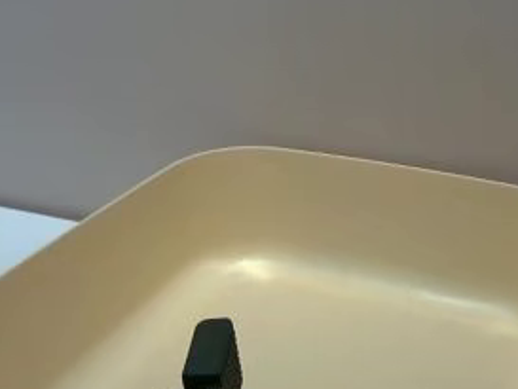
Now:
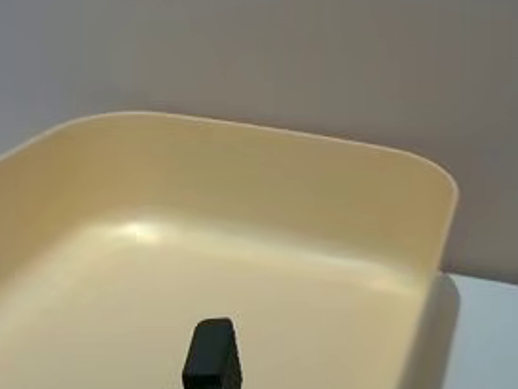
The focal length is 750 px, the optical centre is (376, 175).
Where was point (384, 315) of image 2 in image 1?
[509, 363]
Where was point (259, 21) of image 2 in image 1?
[378, 55]
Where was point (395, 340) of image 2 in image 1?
out of view
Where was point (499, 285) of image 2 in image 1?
out of view
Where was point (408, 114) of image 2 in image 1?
out of view
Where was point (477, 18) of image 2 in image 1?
out of view
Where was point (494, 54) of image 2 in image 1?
out of view
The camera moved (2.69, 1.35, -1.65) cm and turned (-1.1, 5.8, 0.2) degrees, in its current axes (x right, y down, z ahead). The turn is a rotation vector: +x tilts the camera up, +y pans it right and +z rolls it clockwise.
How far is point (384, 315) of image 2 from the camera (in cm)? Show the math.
In image 1: (509, 363)
Lens distortion: small
With the camera's turn undone = (509, 363) rotated by (1.1, -5.8, -0.2) degrees = (432, 345)
Shift in x = 432 - 384 = 48 px
Pixels from centre = 432 - 376 = 56 px
Depth = (focal length * move right - pixels from centre * move ahead) / shift = (750 * 2.69 - 56 * (-1.65)) / 48 = (2017.5 - (-92.4)) / 48 = 2109.9 / 48 = 44.0 cm
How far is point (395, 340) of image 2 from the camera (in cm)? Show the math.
In image 1: out of view, so can't triangulate
Depth ~ 41.3 cm
